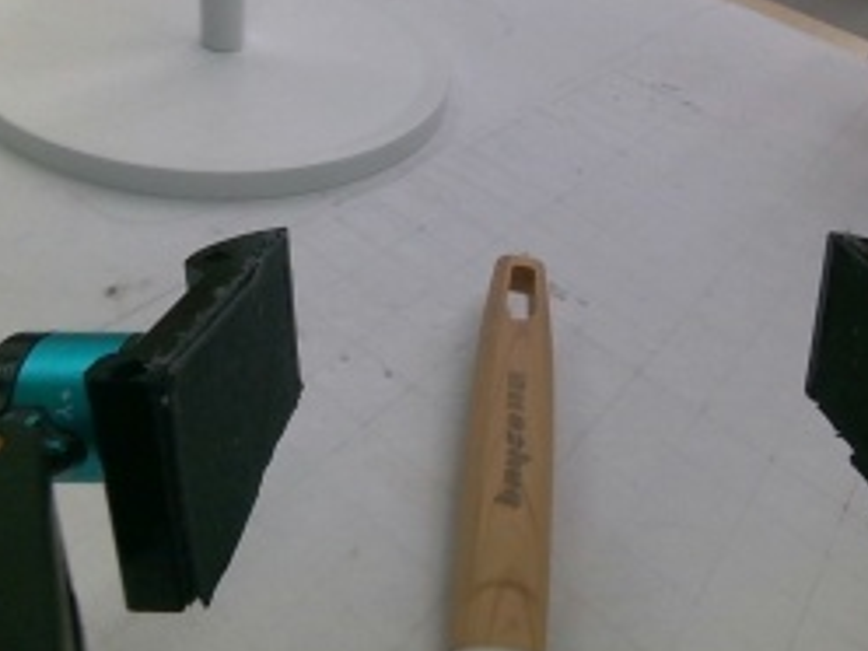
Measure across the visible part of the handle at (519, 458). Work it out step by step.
Actual size ~ 2.2 cm
Endpoints: (463, 457), (551, 460)
Apparent size = sqrt((551 - 463)**2 + (460 - 457)**2) = 88 px
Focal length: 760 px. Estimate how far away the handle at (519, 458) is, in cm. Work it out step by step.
Distance from the camera = focal length * actual size / apparent size = 760 * 2.2 / 88 = 19.0 cm
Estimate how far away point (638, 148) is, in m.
0.37
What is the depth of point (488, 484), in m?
0.18
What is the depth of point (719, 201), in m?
0.34
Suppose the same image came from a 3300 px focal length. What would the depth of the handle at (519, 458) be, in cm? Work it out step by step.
Distance from the camera = focal length * actual size / apparent size = 3300 * 2.2 / 88 = 82.5 cm
